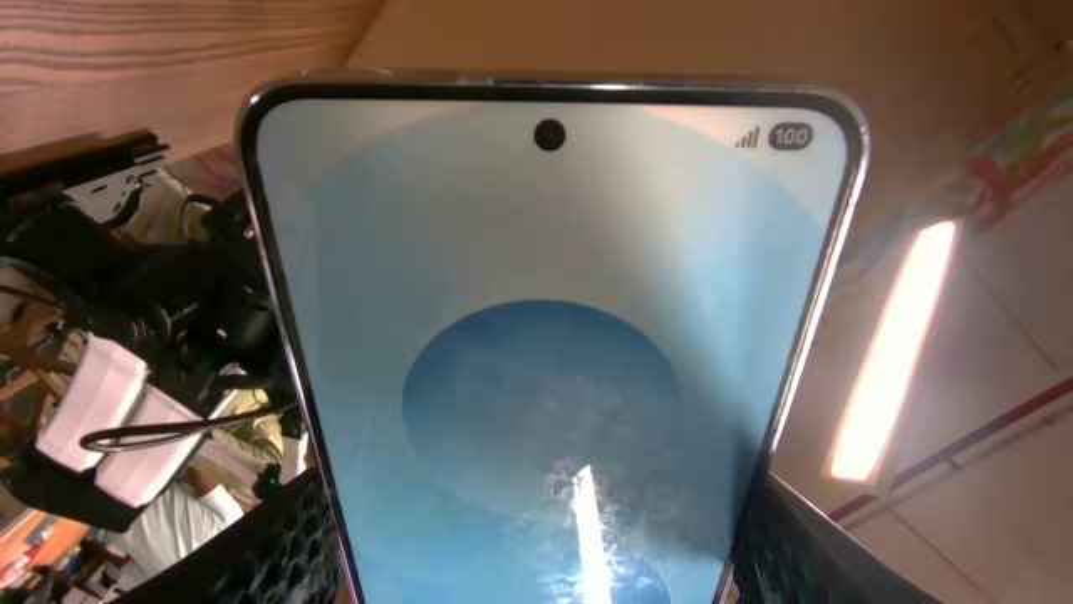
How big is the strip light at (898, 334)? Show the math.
Real size ≈ 95.7 cm
Endpoints: (849, 478), (937, 223)
Size in the image = √((937 - 849)² + (478 - 223)²) = 270 px
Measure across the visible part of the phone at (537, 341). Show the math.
Real size ≈ 7.2 cm
Endpoints: (285, 341), (807, 341)
Size in the image = 807 - 285 = 522 px
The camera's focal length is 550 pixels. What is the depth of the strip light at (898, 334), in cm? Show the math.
Depth = focal length × real size / size in the image = 550 × 95.7 / 270 = 194.9 cm
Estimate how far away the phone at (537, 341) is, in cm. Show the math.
Depth = focal length × real size / size in the image = 550 × 7.2 / 522 = 7.6 cm
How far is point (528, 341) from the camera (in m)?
0.076
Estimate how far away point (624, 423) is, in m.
0.082
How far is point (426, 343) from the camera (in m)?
0.075
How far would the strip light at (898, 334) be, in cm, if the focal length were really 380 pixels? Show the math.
Depth = focal length × real size / size in the image = 380 × 95.7 / 270 = 134.7 cm
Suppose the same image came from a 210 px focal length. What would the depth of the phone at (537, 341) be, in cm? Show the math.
Depth = focal length × real size / size in the image = 210 × 7.2 / 522 = 2.9 cm
